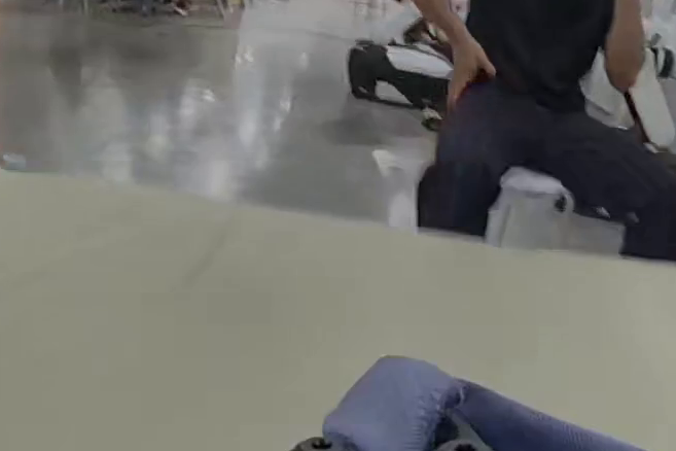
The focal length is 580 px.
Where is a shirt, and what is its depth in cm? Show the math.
Pixel: (544, 9)
Edges: (468, 14), (613, 14)
Size in pixels = 613 - 468 = 145 px
Actual size ~ 35.5 cm
Depth = focal length * actual size / size in pixels = 580 * 35.5 / 145 = 142.0 cm
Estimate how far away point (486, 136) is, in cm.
127.8
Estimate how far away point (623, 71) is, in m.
1.354
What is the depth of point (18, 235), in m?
0.663
